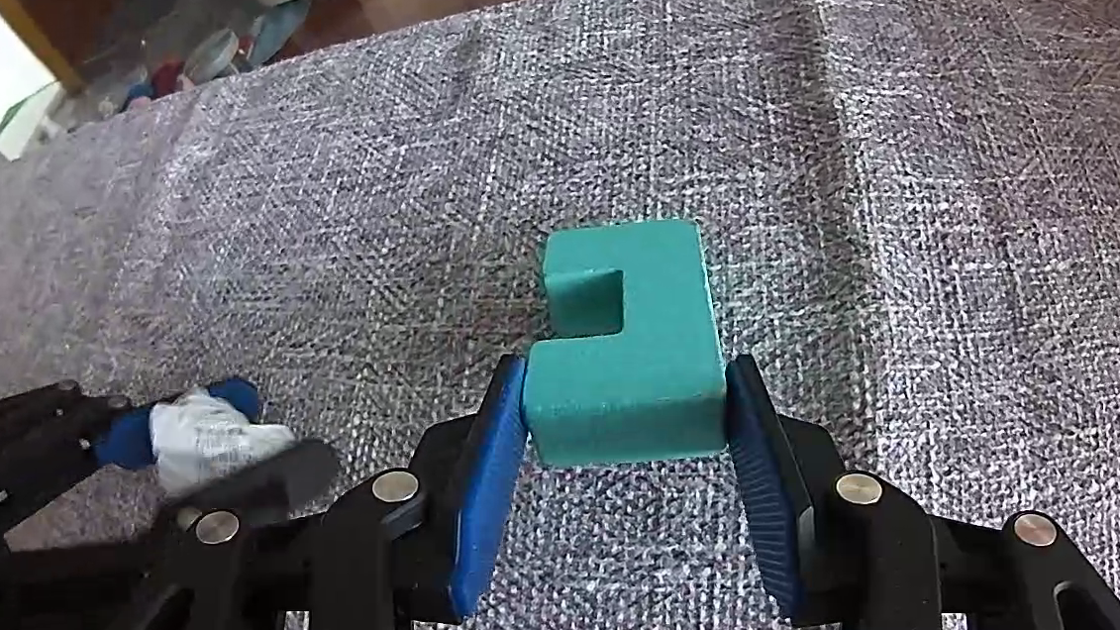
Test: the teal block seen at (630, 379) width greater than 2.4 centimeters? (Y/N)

Y

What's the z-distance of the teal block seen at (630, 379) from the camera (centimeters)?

Approximately 11.0 centimeters.

